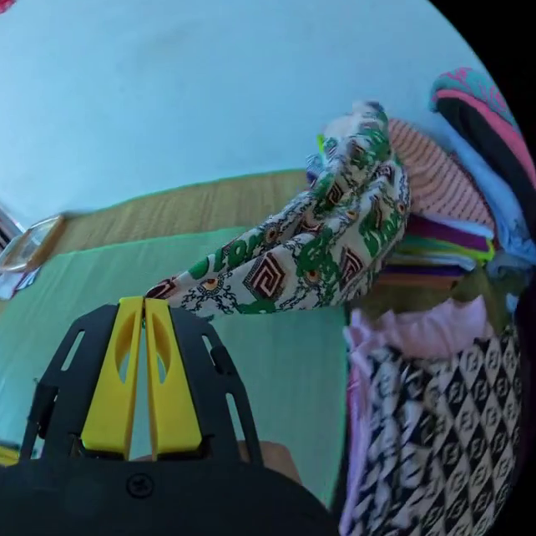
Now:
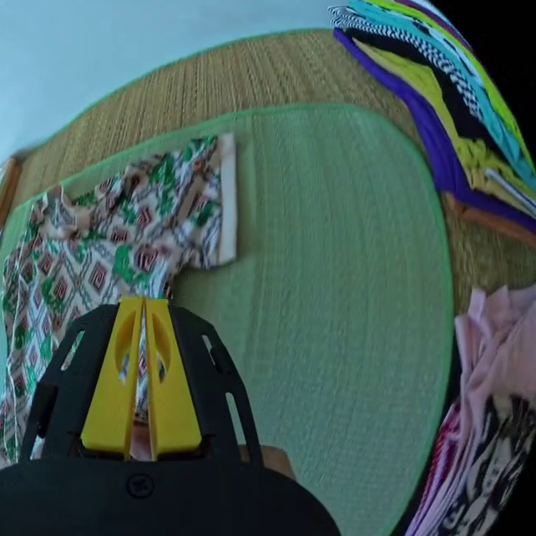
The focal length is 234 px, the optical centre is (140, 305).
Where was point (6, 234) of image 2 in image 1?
[43, 272]
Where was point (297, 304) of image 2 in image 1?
[246, 331]
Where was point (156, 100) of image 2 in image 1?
[184, 209]
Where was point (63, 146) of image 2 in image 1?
[108, 220]
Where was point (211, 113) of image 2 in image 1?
[218, 226]
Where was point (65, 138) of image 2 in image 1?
[111, 215]
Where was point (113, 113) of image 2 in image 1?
[153, 209]
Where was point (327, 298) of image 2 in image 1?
[262, 329]
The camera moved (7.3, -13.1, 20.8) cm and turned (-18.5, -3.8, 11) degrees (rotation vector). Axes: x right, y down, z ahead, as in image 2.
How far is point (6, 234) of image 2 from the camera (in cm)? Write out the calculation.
Match in image 1: (43, 272)
Lens distortion: too large to triangulate
Depth ≈ 79.2 cm
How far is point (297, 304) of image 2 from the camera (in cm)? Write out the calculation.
Match in image 1: (246, 331)
Lens distortion: too large to triangulate
Depth ≈ 21.2 cm
